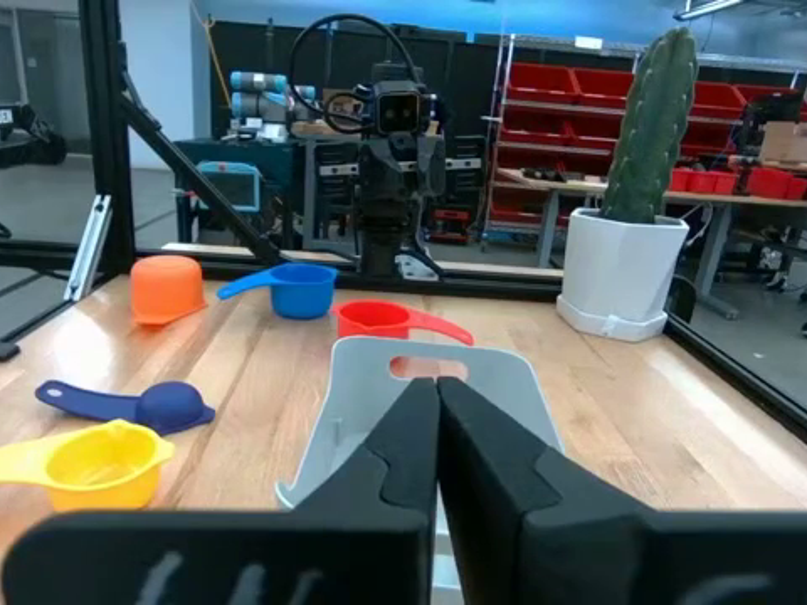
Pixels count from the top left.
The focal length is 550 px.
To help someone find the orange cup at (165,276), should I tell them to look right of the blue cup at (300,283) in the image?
No
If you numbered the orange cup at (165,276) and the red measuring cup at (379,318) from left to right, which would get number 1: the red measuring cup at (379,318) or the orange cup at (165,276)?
The orange cup
